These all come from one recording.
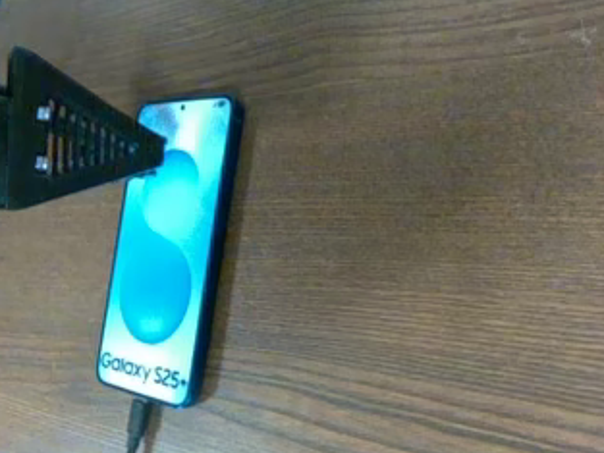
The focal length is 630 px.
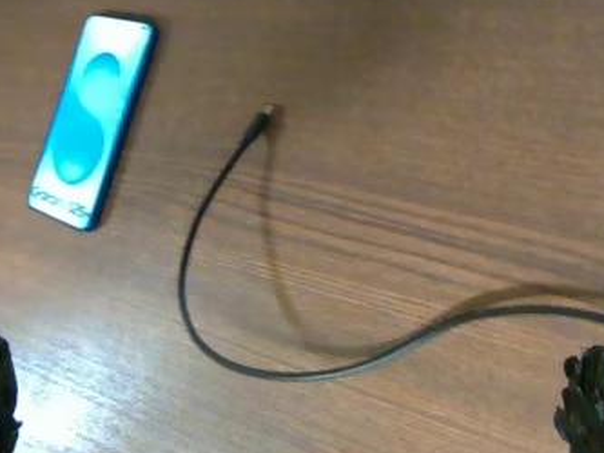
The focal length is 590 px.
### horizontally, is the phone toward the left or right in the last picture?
left

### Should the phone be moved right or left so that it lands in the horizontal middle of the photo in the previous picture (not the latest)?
right

